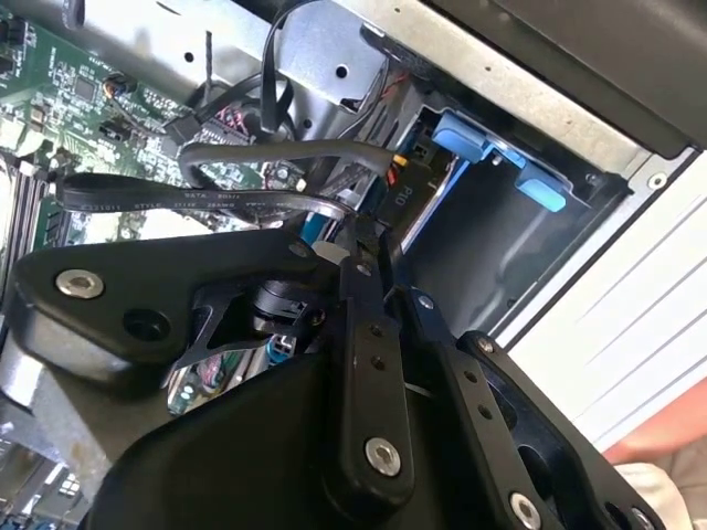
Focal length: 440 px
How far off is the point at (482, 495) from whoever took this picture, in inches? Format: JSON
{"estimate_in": 2.5}
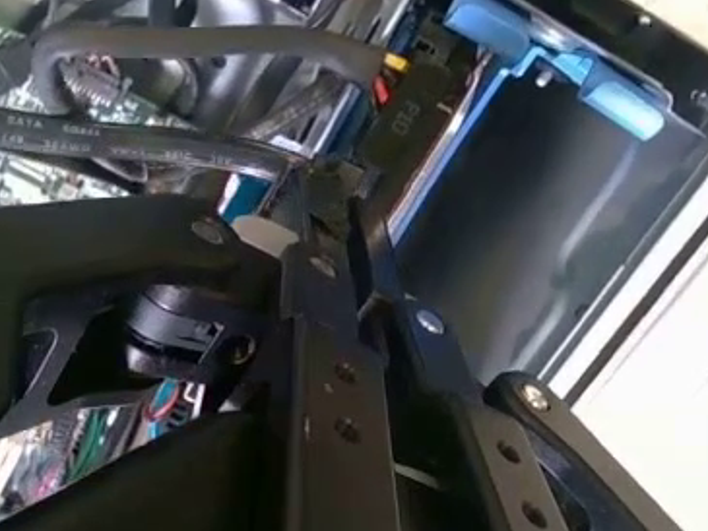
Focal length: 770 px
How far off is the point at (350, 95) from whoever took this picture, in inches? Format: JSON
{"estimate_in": 6.5}
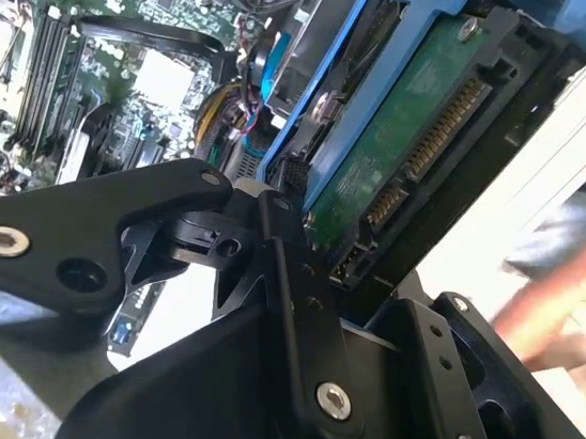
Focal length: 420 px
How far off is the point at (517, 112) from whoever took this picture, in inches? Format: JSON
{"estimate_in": 3.3}
